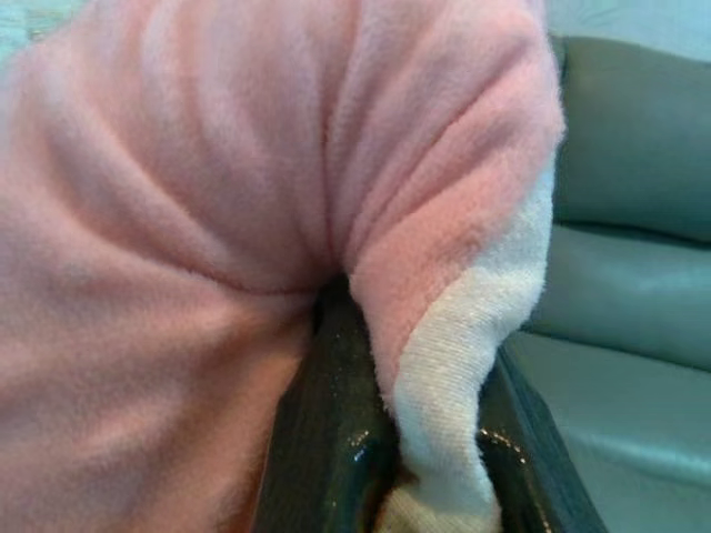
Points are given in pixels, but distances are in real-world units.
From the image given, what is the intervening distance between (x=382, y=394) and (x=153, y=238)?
4.5 centimetres

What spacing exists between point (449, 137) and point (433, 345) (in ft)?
0.10

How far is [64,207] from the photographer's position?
2.88 inches

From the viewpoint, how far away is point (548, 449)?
0.06 metres

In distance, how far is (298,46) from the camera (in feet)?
0.23

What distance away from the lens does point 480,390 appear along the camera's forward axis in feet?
0.21

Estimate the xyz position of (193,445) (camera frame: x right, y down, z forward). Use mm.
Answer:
(-27, 30, 75)

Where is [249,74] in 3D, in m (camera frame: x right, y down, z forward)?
(-0.017, -0.031, 0.073)

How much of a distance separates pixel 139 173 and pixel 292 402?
0.04 metres

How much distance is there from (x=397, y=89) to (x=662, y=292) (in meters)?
1.08

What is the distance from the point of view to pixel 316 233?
8.2 cm

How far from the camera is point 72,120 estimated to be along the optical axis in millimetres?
75

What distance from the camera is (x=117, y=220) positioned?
0.241 feet

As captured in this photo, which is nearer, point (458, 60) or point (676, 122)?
point (458, 60)

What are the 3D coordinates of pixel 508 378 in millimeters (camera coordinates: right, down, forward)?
(22, 16, 65)

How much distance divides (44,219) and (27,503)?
4.3cm

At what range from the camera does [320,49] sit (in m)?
0.07

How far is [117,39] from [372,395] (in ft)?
0.24

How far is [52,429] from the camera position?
0.07m

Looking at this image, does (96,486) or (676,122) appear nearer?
(96,486)
